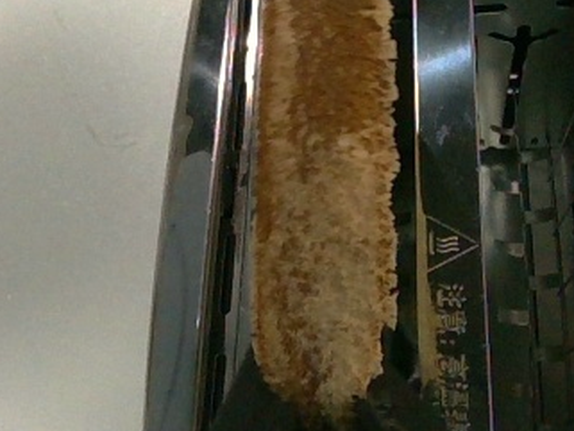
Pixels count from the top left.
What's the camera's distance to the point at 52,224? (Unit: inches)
16.6 in
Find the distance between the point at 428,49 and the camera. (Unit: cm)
19.8 cm
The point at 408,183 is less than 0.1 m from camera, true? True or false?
False
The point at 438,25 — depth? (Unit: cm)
19.9 cm
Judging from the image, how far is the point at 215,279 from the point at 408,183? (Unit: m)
0.056 m
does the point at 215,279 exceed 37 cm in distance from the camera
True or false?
False
